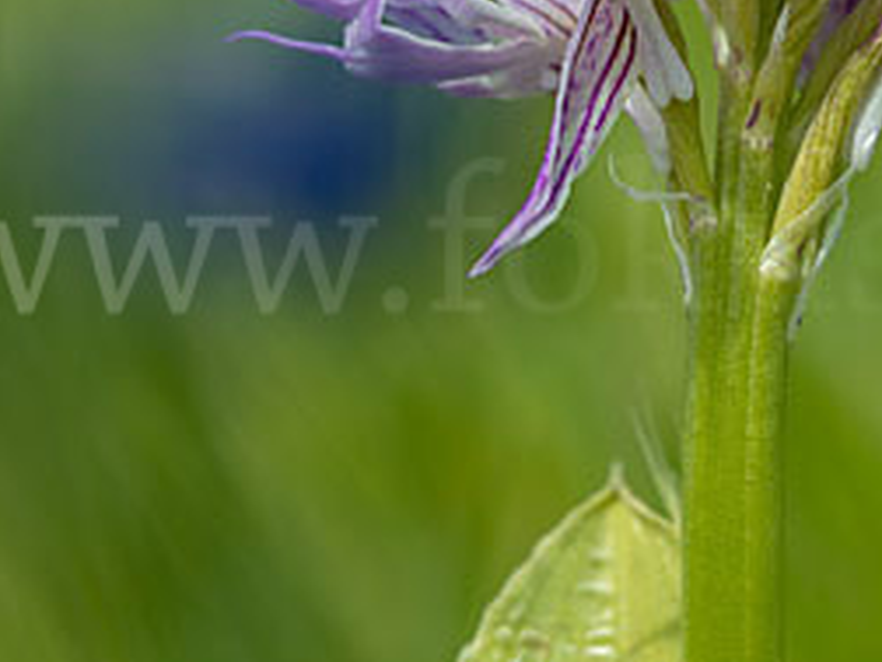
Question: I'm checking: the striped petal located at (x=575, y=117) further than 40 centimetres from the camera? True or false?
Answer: false

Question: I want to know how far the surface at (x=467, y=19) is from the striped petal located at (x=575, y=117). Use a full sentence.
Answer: The segment joining the surface at (x=467, y=19) and the striped petal located at (x=575, y=117) has a length of 0.8 centimetres.

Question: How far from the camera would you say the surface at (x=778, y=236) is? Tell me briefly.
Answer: The surface at (x=778, y=236) is at a depth of 15.8 centimetres.

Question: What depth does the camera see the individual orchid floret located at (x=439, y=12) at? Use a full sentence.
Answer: Along the camera's viewing axis, the individual orchid floret located at (x=439, y=12) is 16.8 centimetres out.

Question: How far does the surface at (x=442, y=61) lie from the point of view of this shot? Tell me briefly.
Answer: The surface at (x=442, y=61) sits 16.8 centimetres from the camera.

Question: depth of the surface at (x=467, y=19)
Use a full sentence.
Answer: Measured from the camera, the surface at (x=467, y=19) is 16.8 centimetres away.

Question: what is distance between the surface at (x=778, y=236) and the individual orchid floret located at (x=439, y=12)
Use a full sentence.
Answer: The actual distance between the surface at (x=778, y=236) and the individual orchid floret located at (x=439, y=12) is close to 2.1 centimetres.

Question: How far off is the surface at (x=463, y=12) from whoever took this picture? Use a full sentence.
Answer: The surface at (x=463, y=12) lies at roughly 16.8 centimetres from the camera.

